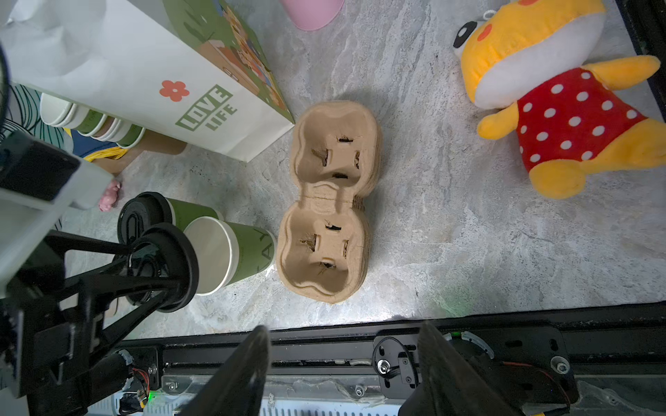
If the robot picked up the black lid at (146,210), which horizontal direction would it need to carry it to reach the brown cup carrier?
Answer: right
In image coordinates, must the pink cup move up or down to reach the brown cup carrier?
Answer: down
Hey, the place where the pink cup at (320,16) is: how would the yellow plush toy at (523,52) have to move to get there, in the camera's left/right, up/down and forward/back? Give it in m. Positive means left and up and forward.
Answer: (+0.200, +0.145, +0.152)
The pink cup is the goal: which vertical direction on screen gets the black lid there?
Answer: up
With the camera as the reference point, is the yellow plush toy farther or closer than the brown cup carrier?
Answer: closer
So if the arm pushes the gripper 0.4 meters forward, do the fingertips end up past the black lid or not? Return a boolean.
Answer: true
